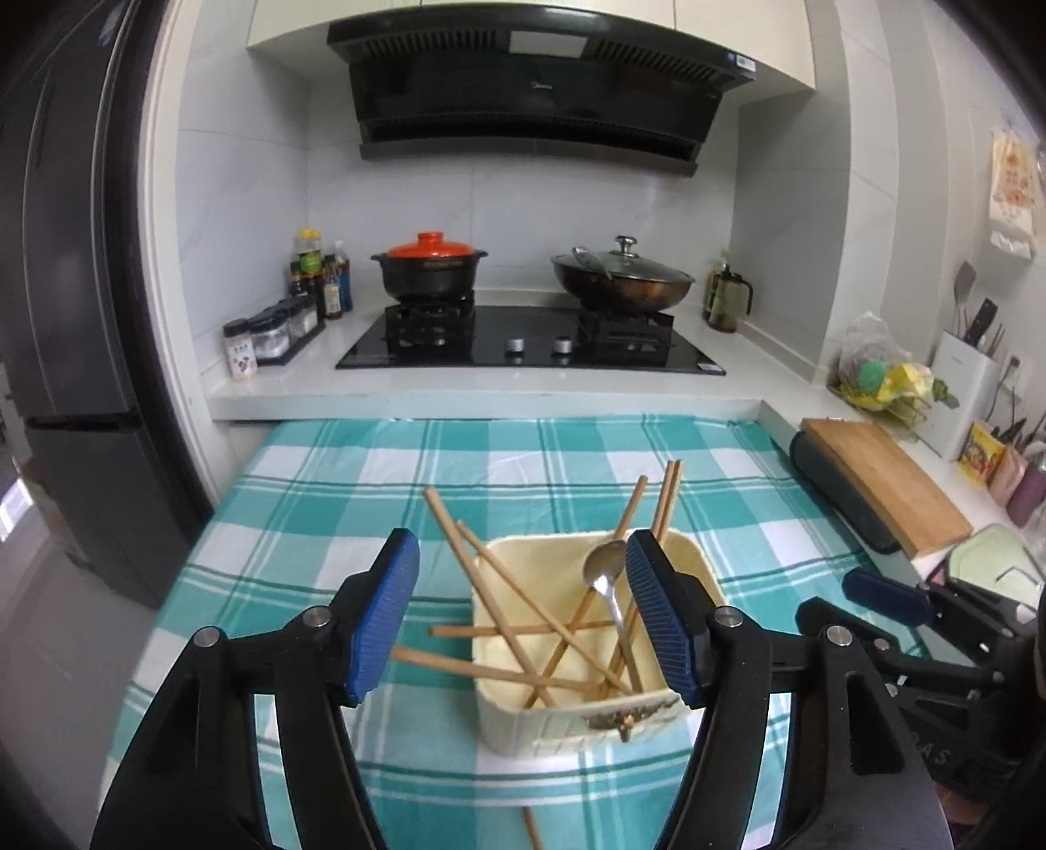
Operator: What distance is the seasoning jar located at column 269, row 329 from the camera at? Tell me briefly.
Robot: 65.5 cm.
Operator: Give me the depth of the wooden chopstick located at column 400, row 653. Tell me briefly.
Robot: Estimated at 14.9 cm.
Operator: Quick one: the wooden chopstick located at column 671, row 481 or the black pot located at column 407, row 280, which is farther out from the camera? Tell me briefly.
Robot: The black pot.
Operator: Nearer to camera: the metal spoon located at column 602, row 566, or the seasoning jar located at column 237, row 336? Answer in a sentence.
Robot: Pretty sure it's the metal spoon.
